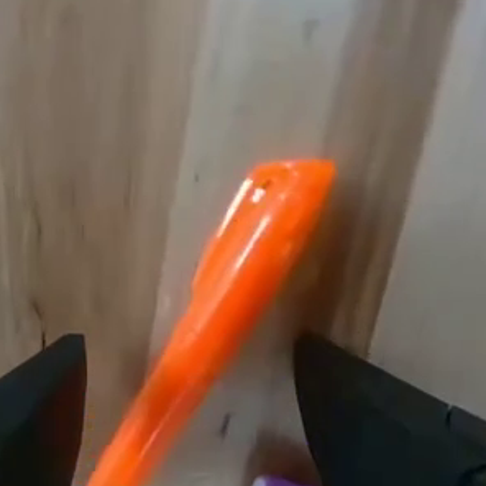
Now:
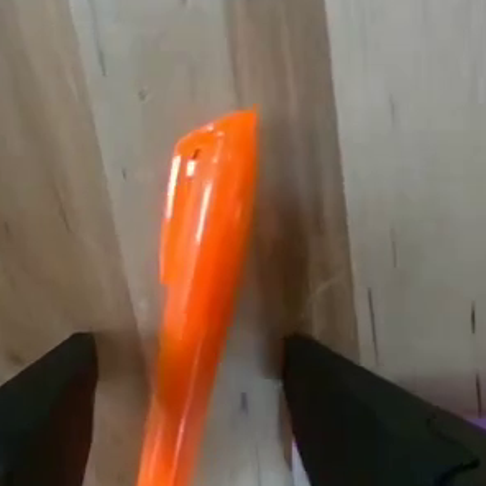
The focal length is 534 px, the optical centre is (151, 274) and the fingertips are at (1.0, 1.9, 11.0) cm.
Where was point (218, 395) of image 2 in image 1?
[204, 410]
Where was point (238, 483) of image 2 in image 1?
out of view
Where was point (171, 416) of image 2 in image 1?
[149, 421]
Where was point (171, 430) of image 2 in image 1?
[144, 433]
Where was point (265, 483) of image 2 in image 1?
out of view
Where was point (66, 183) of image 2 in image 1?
[141, 174]
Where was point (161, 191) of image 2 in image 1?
[220, 207]
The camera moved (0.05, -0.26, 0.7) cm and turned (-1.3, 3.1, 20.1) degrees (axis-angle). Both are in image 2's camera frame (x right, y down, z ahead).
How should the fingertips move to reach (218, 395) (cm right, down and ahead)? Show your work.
Same point in image 1: (204, 410)
Lens distortion: small
Corrected for the turn = (204, 410) rotated by (1.3, -3.1, -20.1) degrees = (216, 375)
Parallax in y = 375 - 395 = -20 px
Pixels from centre = 375 - 274 = 101 px
Depth = (focal length * move down - pixels from centre * move ahead) / parallax = (534 * (-0.26) - 101 * 0.7) / (-20) = (-138.84 - 70.7) / (-20) = -209.54 / (-20) = 10.5 cm
Right of the camera = (x - centre x) * depth / focal length = (218 - 151) * 10.5 / 534 = 1.3 cm
Down from the camera = (y - centre y) * depth / focal length = (395 - 274) * 10.5 / 534 = 2.4 cm
From the fingertips = (right, down, depth) - fingertips = (1.3, 2.4, 10.5) - (1.0, 1.9, 11.0) = (0.3, 0.5, -0.5) cm
Between the fingers? yes
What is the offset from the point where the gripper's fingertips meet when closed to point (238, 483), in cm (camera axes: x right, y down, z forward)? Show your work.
Same point in image 1: out of view, so can't triangulate
Depth: about 10.7 cm
Right of the camera = (x - centre x) * depth / focal length = (238 - 151) * 10.7 / 534 = 1.7 cm
Down from the camera = (y - centre y) * depth / focal length = (483 - 274) * 10.7 / 534 = 4.2 cm
From the fingertips = (right, down, depth) - fingertips = (1.7, 4.2, 10.7) - (1.0, 1.9, 11.0) = (0.7, 2.3, -0.3) cm
Between the fingers? no
